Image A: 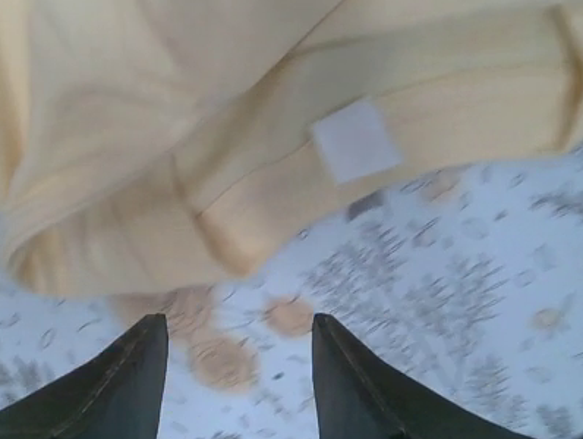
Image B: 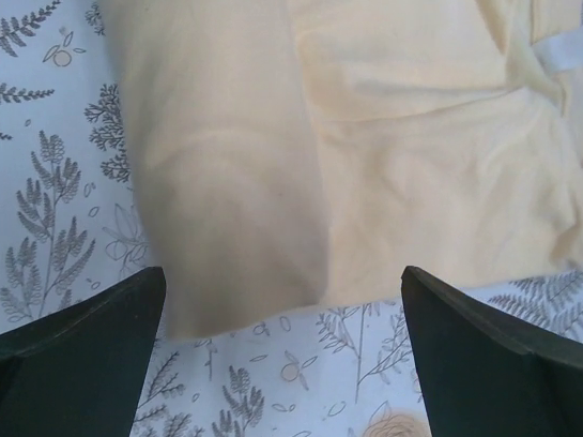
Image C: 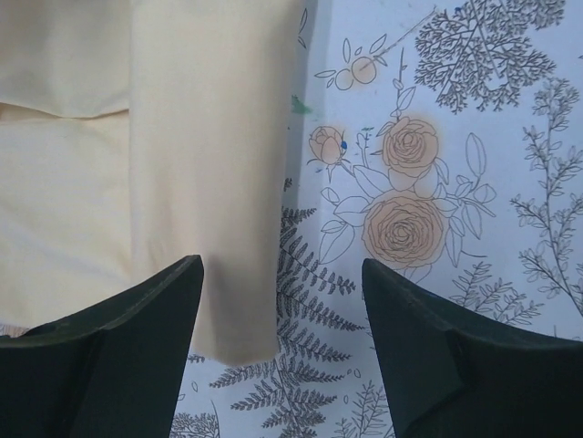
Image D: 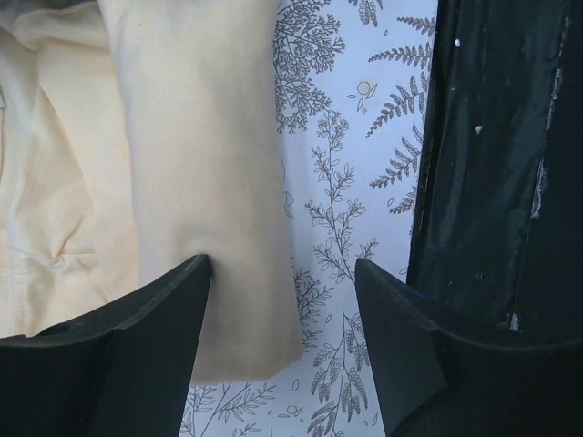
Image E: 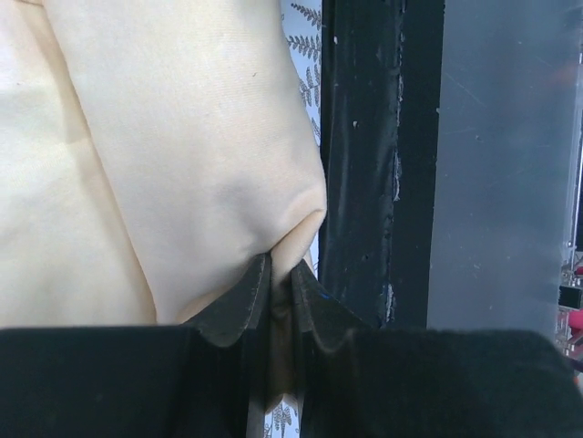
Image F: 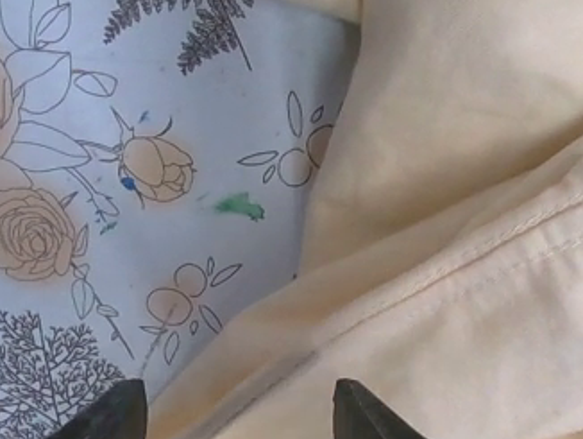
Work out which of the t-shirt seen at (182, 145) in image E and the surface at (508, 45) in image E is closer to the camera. The t-shirt seen at (182, 145) in image E is closer.
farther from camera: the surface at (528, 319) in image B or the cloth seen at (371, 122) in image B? The surface at (528, 319) in image B lies farther out.
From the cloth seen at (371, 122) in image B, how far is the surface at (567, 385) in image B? That's roughly 168 millimetres.
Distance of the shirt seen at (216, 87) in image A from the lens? Somewhere near 184 millimetres.
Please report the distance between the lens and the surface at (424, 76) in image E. Depth: 271 millimetres.
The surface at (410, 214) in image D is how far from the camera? 214 millimetres or so.
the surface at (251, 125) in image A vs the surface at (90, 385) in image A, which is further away The surface at (251, 125) in image A is further.
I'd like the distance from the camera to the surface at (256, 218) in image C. Somewhere near 164 millimetres.
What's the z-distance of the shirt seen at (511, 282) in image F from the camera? 143 millimetres from the camera.
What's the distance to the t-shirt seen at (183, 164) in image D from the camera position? Maybe 165 millimetres.
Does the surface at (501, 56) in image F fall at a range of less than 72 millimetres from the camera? No.
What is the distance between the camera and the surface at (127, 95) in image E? It's 115 millimetres away.
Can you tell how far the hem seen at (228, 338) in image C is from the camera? 180 millimetres from the camera.
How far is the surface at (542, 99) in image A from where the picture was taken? About 208 millimetres from the camera.
